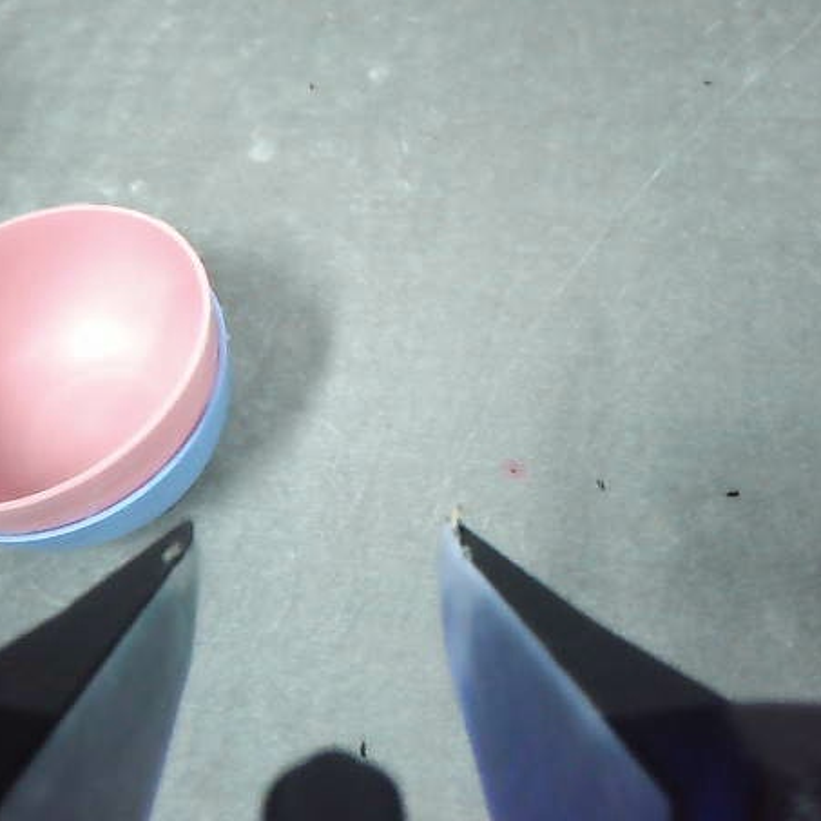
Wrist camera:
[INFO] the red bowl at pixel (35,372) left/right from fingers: 138 mm to the left
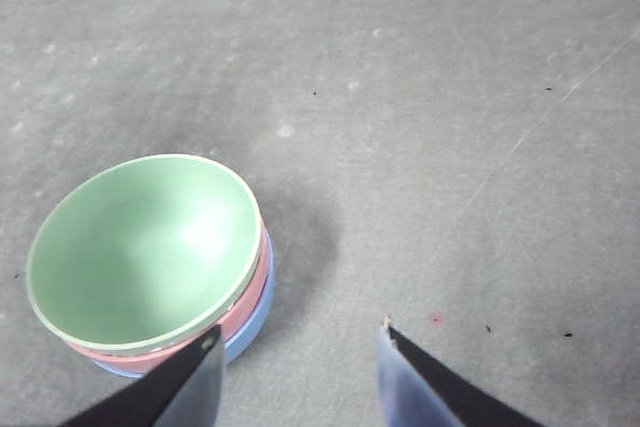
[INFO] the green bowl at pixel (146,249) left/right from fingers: 124 mm to the left
